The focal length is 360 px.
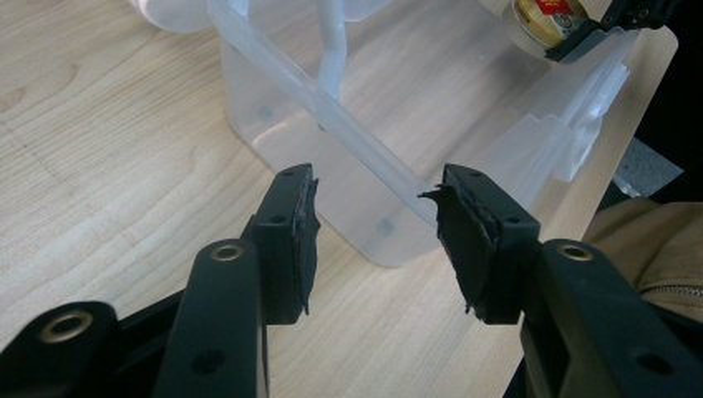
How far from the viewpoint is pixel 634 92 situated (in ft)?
1.32

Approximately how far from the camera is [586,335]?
0.178 feet

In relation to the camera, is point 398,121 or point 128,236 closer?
point 128,236

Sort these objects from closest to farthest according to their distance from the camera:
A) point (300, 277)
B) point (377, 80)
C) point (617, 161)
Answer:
point (300, 277) → point (377, 80) → point (617, 161)

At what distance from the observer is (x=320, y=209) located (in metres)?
0.25

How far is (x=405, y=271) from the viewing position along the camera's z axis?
0.808 ft

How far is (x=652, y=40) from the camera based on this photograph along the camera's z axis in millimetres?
458

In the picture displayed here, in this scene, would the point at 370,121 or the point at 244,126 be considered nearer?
the point at 244,126

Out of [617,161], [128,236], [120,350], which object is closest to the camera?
[120,350]

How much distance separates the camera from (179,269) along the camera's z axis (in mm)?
209

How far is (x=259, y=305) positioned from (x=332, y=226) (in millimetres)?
183

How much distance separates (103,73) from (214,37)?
0.270ft

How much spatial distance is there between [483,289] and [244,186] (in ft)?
0.62

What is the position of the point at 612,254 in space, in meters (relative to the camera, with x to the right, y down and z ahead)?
(0.244, 0.052, 0.333)

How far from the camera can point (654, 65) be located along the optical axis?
437mm

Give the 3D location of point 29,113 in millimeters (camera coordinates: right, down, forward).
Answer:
(-199, -53, 220)

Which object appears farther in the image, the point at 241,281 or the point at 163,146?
the point at 163,146

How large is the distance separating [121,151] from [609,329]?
0.844ft

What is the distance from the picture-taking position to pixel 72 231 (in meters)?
0.20

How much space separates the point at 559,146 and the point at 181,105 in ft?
0.79

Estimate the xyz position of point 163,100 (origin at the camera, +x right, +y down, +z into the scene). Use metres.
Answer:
(-0.130, -0.068, 0.247)

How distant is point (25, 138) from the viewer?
0.21 meters
